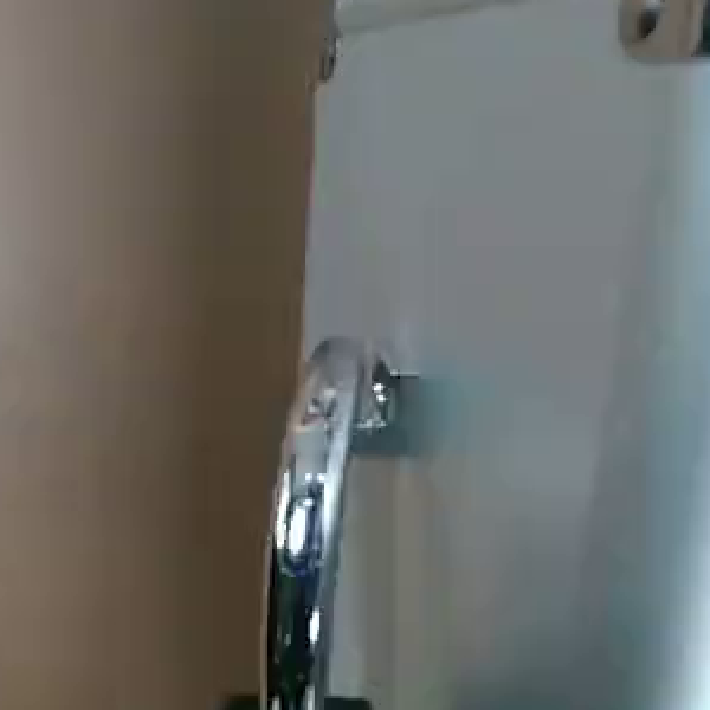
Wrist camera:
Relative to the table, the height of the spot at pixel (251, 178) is 0.0 inches.
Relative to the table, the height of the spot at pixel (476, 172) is 8.2 inches.
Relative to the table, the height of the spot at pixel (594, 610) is 10.0 inches.
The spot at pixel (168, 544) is 0.0 inches above the table.
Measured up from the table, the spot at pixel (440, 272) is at 7.9 inches.
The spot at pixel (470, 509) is 8.8 inches above the table.
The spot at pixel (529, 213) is 8.9 inches above the table.
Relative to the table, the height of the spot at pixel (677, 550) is 10.3 inches.
